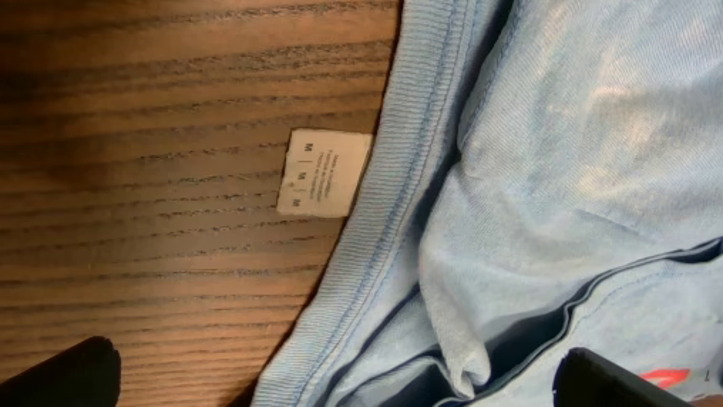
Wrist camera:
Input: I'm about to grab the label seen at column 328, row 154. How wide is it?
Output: 2.3 centimetres
